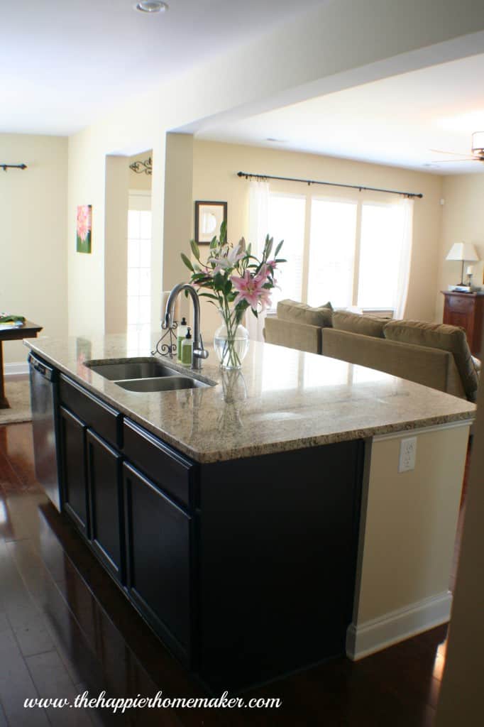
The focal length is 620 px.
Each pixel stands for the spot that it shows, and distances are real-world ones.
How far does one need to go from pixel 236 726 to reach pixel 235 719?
0.03m

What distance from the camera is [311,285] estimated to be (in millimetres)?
8484

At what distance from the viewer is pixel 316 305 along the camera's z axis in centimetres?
858

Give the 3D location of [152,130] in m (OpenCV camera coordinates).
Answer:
(-0.72, -1.88, 4.98)

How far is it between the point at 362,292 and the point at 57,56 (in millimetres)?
5888

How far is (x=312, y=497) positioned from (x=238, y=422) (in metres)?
0.36

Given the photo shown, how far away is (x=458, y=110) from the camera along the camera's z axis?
5.54m

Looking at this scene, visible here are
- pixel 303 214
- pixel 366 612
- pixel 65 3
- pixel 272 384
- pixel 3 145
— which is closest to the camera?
pixel 366 612

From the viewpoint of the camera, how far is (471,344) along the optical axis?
332 inches

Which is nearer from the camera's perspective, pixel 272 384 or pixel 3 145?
pixel 272 384

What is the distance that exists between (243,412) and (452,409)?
2.62 feet

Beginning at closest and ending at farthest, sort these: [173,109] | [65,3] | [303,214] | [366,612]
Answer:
[366,612], [65,3], [173,109], [303,214]

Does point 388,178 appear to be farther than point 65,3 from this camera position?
Yes

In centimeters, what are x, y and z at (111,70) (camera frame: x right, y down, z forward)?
(-92, -208, 438)

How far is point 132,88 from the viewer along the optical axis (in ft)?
16.1

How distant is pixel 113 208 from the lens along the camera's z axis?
6188 millimetres

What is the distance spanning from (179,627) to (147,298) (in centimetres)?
588

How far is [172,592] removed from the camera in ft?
6.84

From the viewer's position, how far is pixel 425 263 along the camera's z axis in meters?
9.60

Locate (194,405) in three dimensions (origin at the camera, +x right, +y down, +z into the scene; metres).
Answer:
(-0.18, 0.16, 2.34)

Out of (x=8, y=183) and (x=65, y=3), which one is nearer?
(x=65, y=3)

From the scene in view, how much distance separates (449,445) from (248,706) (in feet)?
3.85

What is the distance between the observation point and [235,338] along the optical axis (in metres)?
2.87
